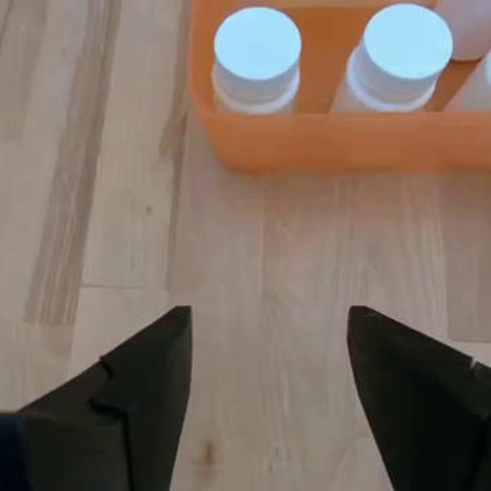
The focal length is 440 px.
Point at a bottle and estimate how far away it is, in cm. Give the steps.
Pixel: (401, 56)
Opposite edges: (356, 48), (434, 87)
Size in pixels = sqrt((434 - 356)^2 + (87 - 48)^2) = 87 px
Physical size ≈ 3.6 cm
Depth = focal length * physical size / size in pixels = 440 * 3.6 / 87 = 18.2 cm
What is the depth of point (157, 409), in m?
0.073
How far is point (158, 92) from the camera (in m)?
0.260
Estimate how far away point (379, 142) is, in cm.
20.4
